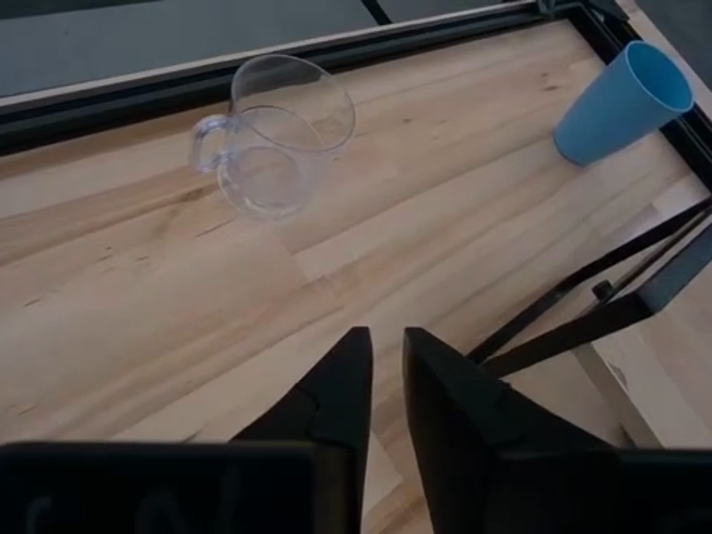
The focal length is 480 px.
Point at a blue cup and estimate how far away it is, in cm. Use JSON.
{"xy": [638, 95], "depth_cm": 40.8}
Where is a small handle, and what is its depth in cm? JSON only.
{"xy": [214, 123], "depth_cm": 25.8}
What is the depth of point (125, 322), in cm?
27.2
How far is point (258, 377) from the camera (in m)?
0.287
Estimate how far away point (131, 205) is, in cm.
30.1
